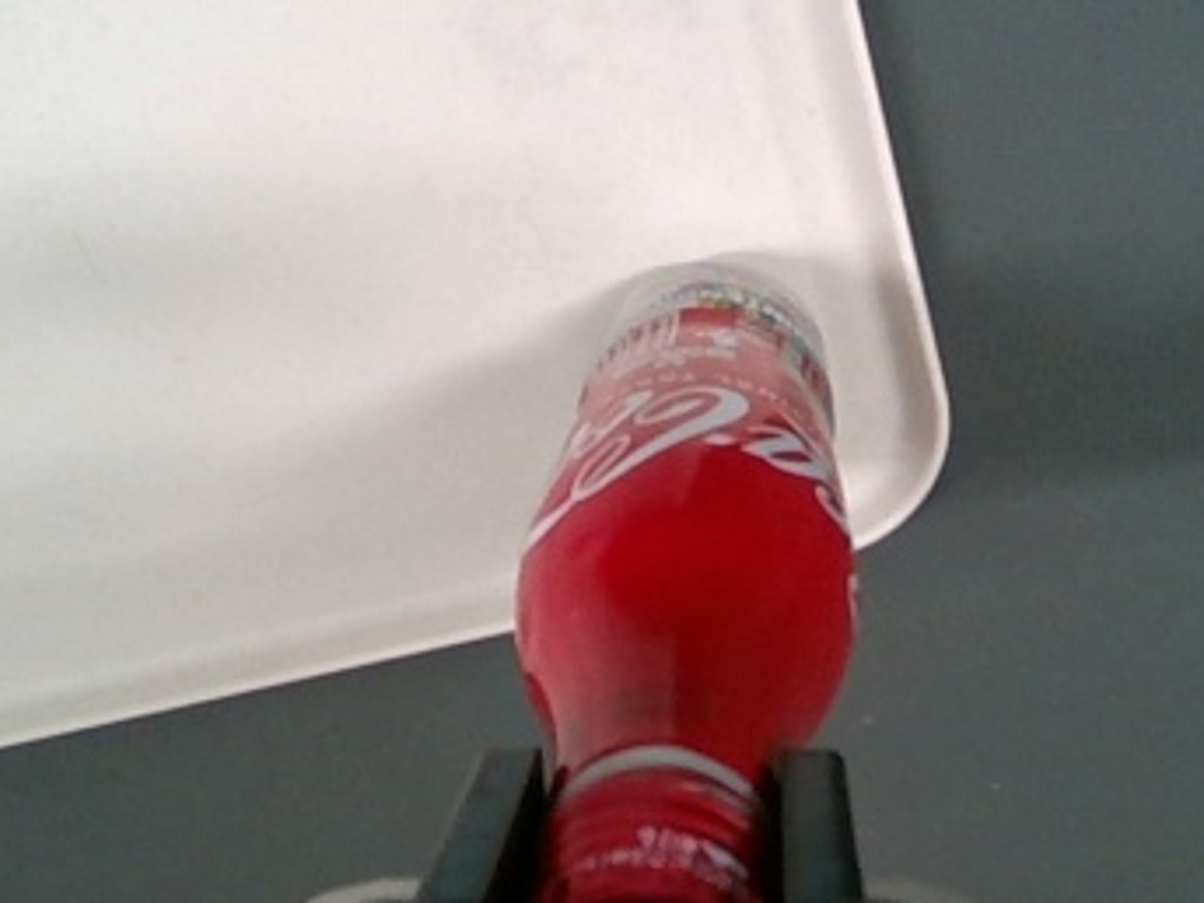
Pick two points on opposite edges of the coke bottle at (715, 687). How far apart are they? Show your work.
True size ≈ 4.4 cm
Edges: (526, 687), (838, 687)
Size in pixels = 838 - 526 = 312 px
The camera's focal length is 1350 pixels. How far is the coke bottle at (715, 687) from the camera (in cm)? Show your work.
Distance from the camera = focal length * true size / size in pixels = 1350 * 4.4 / 312 = 19.0 cm
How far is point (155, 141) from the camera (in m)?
0.295
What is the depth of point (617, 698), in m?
0.168
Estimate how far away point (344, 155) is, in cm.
29.6
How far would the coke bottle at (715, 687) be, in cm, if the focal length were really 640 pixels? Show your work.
Distance from the camera = focal length * true size / size in pixels = 640 * 4.4 / 312 = 9.0 cm
